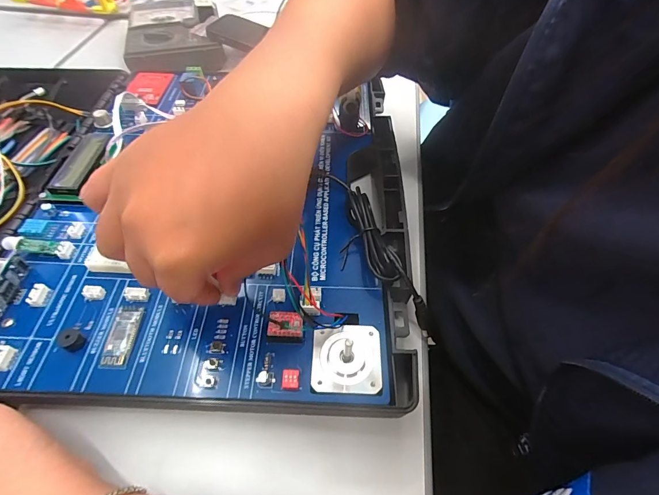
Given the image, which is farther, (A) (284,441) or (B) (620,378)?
(A) (284,441)

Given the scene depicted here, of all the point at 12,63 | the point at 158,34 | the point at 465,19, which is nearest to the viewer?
the point at 465,19

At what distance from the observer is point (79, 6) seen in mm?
525

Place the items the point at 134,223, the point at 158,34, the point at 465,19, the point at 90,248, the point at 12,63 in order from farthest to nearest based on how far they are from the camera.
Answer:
the point at 12,63
the point at 158,34
the point at 90,248
the point at 465,19
the point at 134,223

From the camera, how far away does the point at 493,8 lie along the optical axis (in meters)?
0.214

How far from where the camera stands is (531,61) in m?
0.180

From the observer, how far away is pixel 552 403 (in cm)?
21.7

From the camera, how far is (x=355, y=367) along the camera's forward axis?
20.9cm

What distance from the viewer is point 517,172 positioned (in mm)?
228

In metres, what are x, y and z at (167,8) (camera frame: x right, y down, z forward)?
(-0.233, -0.343, 0.504)

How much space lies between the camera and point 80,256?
0.822 ft

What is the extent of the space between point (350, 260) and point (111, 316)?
16.2cm

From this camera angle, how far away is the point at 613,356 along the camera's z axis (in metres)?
0.167

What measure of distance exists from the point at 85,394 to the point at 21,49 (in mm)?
645

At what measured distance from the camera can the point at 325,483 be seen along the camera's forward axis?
0.677ft

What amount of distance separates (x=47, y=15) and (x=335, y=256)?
0.660m

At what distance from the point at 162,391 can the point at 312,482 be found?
103 millimetres

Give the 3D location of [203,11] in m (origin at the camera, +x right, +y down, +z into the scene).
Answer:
(-0.181, -0.338, 0.503)

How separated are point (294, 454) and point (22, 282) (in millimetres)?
212

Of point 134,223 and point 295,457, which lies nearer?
point 134,223

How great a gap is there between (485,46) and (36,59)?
0.700m

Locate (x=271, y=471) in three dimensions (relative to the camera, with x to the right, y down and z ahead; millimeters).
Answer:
(-35, 135, 211)

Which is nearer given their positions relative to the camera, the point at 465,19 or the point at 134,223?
the point at 134,223
